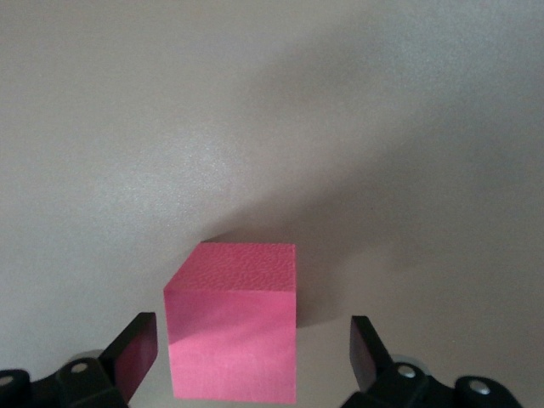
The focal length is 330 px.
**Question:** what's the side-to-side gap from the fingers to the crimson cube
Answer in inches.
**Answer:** 0.3 in to the left

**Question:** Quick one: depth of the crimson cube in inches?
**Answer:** 5.9 in

